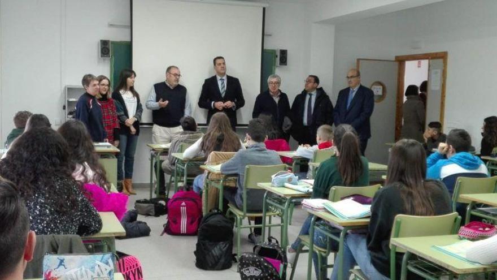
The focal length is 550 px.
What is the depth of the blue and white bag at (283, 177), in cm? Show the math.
Endpoints: (271, 180), (298, 176)
Actual size ≈ 20.1 cm
Apparent size = sqrt((298 - 271)^2 + (180 - 176)^2) = 27 px
Distance = focal length * actual size / apparent size = 550 * 20.1 / 27 = 409.4 cm
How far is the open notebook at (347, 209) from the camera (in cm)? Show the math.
Endpoints: (324, 206), (371, 206)
Actual size ≈ 26.7 cm
Apparent size = 371 - 324 = 47 px
Distance = focal length * actual size / apparent size = 550 * 26.7 / 47 = 312.4 cm
